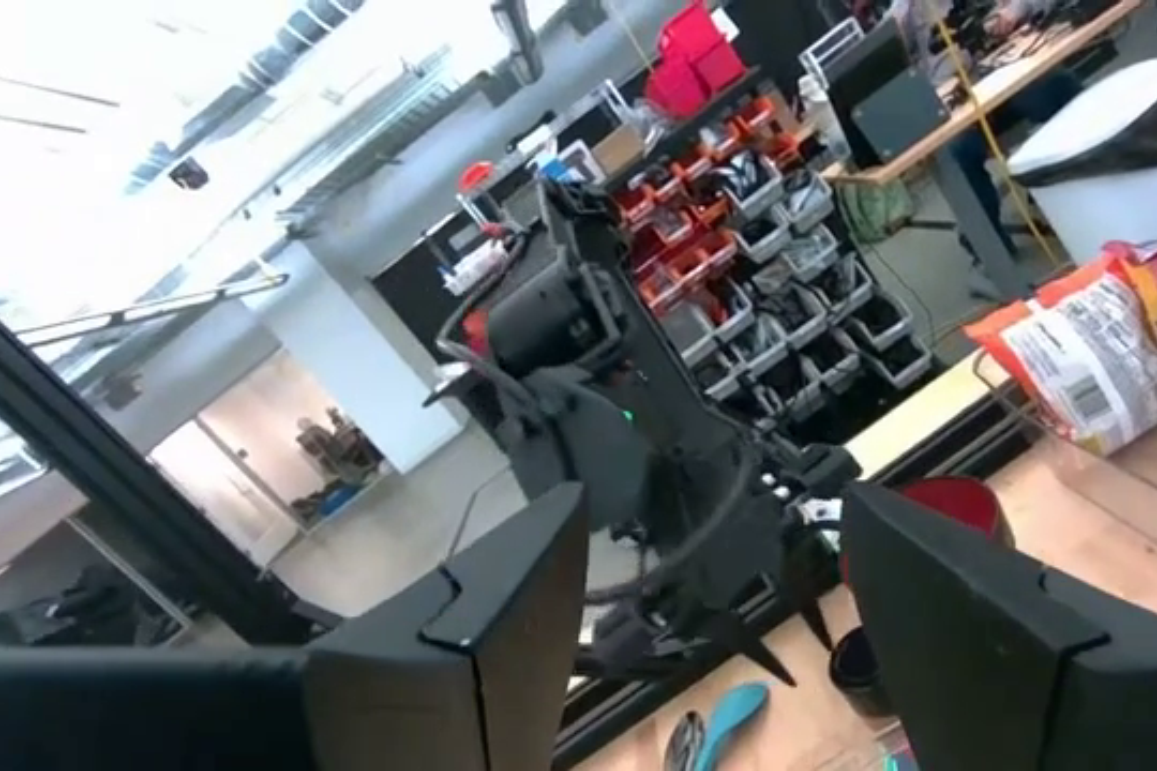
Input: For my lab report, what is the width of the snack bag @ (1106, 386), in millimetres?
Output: 84 mm
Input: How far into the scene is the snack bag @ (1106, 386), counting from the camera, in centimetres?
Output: Its depth is about 46.0 cm.
